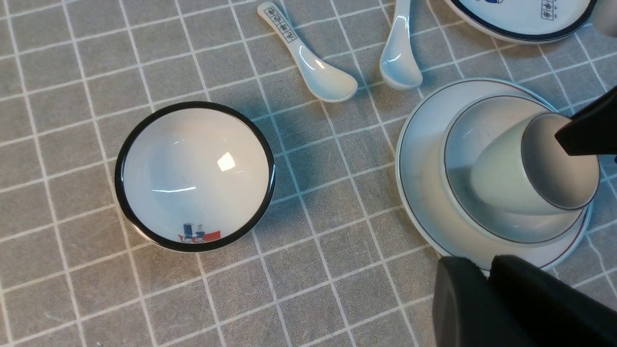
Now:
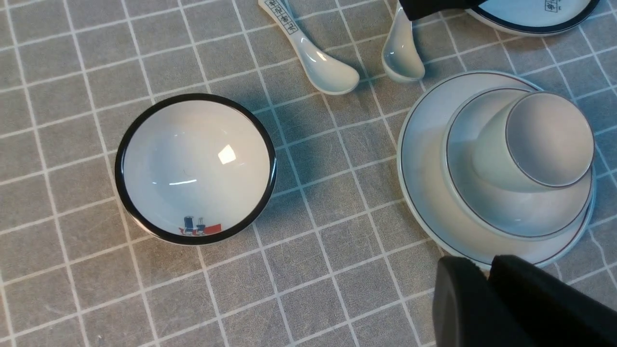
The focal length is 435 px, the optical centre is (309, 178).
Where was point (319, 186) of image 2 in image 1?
[318, 193]
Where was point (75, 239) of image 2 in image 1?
[75, 246]
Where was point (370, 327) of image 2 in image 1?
[369, 334]
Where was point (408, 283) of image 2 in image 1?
[406, 289]
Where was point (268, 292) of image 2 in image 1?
[267, 299]
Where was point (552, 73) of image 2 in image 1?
[549, 79]
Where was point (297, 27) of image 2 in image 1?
[296, 35]
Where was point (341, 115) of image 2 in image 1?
[339, 123]
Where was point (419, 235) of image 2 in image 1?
[417, 242]
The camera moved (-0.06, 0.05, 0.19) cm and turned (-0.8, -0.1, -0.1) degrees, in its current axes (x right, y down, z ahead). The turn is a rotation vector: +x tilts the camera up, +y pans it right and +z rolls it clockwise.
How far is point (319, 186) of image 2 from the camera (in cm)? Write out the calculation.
In image 1: (318, 193)
Lens distortion: small
With the camera's turn undone = (318, 193) rotated by (0.8, 0.1, 0.1) degrees = (319, 187)
Parallax in y = 187 - 186 = 1 px, too small to triangulate
Depth ~ 37.9 cm
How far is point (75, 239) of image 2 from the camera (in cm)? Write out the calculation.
In image 1: (75, 246)
Lens distortion: small
With the camera's turn undone = (75, 246) rotated by (0.8, 0.1, 0.1) degrees = (76, 239)
Parallax in x = 76 - 75 = 1 px, too small to triangulate
Depth ~ 34.6 cm
